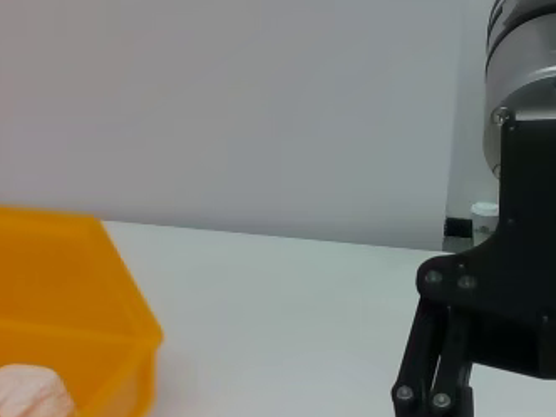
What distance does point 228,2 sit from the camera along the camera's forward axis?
796 mm

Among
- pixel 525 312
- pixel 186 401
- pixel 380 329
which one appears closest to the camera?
pixel 525 312

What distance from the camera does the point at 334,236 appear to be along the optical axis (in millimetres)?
845

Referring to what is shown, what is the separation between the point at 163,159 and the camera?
844 millimetres

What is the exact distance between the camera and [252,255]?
2.583 ft

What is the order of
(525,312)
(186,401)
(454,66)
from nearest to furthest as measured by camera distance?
(525,312)
(186,401)
(454,66)

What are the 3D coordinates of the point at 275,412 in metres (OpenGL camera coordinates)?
(-0.001, -0.115, -0.572)

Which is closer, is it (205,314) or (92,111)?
(205,314)

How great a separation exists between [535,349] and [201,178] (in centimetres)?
55.8

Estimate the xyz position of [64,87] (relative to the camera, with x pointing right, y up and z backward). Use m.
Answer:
(-0.172, 0.097, -0.836)

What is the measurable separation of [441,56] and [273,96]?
0.136 m

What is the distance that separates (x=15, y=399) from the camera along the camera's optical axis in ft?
1.574

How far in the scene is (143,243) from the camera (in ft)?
2.652

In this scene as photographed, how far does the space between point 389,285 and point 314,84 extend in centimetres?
17.6

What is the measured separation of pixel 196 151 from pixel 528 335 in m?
0.554

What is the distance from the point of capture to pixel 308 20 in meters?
0.793

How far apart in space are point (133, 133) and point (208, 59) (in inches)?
3.51

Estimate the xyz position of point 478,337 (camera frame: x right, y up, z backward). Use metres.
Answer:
(0.062, -0.040, -0.315)

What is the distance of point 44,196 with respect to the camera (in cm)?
86.8

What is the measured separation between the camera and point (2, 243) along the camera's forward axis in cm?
51.9

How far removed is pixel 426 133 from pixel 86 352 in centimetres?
38.3

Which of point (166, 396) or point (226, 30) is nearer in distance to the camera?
point (166, 396)

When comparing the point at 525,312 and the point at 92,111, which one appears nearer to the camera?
the point at 525,312
